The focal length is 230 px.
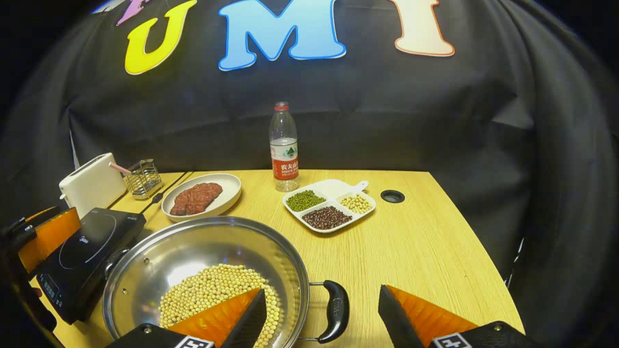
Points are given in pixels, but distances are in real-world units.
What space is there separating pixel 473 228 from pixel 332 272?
1.783 ft

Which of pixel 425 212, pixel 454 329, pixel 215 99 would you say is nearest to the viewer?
pixel 454 329

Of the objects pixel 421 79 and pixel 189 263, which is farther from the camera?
pixel 421 79

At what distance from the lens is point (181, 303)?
20.9 cm

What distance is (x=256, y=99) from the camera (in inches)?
21.95

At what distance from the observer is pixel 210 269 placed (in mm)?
272

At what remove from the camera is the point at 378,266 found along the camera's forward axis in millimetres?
277

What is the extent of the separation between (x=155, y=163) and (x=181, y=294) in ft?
2.120

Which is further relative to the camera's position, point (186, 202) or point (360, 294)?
point (186, 202)

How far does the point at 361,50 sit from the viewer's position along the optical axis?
46.2 cm

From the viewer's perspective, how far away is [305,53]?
486mm

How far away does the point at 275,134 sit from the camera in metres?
0.469

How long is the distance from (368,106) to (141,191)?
2.239 ft

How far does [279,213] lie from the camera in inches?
16.96

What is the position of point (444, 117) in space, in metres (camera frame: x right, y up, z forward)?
(0.351, 0.182, 0.488)

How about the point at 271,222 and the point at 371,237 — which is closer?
the point at 371,237

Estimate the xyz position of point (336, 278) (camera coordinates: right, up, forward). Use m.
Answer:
(0.036, -0.160, 0.266)

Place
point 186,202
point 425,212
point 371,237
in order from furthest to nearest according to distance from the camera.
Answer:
point 186,202 > point 425,212 > point 371,237

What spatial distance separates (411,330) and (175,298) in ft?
0.973

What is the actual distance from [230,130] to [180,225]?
0.392 meters

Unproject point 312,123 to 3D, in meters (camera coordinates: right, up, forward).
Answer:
(0.006, 0.151, 0.568)

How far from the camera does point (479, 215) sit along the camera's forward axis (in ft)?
1.686

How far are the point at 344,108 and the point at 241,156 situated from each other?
0.332 m
